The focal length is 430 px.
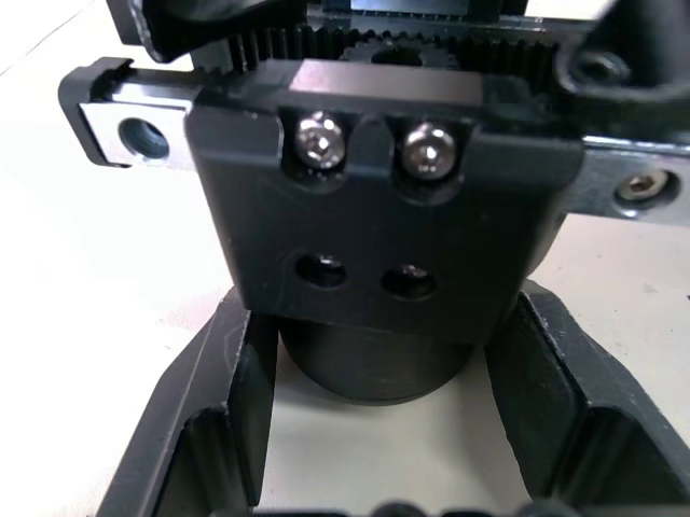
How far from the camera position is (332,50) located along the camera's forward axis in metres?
0.065

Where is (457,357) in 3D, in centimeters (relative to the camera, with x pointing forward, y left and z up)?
(8.2, -2.2, -1.9)

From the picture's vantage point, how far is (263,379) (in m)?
0.074

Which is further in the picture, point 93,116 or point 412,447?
point 412,447

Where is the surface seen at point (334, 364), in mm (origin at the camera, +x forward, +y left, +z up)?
(82, 2, -21)

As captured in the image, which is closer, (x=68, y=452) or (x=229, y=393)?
(x=229, y=393)

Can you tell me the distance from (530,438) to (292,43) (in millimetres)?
73

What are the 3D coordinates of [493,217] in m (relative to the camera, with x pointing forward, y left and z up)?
(0.050, -0.018, 0.005)

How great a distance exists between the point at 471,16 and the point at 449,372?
0.208ft

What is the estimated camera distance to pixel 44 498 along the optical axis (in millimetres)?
80

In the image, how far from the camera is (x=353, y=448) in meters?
0.086

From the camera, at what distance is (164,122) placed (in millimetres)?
56

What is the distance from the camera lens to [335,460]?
0.277 feet

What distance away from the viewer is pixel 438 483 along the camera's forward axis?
81 millimetres

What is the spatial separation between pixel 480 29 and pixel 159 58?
0.048 metres

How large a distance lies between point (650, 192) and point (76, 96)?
0.078 meters

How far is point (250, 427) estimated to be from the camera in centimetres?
6.7

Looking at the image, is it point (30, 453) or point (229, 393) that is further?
point (30, 453)

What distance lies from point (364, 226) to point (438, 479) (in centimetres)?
5.8

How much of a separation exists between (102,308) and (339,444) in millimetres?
67

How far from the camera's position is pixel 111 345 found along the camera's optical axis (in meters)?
0.099
